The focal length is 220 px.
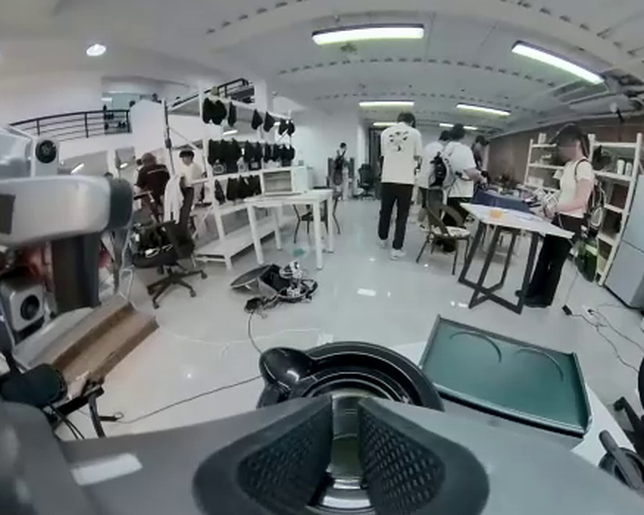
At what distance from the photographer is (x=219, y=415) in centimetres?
93.7

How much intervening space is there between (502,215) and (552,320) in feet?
3.46

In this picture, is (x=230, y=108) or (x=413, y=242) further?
(x=413, y=242)

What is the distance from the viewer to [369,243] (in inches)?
117.20

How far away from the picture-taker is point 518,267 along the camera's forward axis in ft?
7.04

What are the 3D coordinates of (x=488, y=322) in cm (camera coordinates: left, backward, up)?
(-125.6, -135.6, -46.6)

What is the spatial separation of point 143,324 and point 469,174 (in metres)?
3.45

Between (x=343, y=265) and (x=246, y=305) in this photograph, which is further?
(x=343, y=265)

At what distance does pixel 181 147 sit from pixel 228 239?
126.3 centimetres

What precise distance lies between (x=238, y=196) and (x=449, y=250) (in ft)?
8.83

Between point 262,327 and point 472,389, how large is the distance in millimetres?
1546

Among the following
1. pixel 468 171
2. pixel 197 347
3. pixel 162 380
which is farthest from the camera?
pixel 468 171

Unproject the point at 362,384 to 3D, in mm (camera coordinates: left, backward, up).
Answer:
(-24, -120, -77)

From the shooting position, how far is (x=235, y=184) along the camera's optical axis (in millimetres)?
2587

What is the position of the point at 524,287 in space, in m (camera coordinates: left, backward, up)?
(-1.566, -1.320, -0.188)

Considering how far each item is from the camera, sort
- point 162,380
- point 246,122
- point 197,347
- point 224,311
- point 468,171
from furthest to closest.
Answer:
point 246,122 > point 468,171 > point 224,311 > point 197,347 > point 162,380

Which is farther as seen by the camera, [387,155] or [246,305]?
[387,155]

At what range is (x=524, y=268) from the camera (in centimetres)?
209.2

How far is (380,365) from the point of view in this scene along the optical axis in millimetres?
121

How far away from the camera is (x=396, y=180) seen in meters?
2.35

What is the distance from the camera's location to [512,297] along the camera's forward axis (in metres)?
1.59

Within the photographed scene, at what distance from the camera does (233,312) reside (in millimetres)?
1769

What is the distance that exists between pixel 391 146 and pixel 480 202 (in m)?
1.49
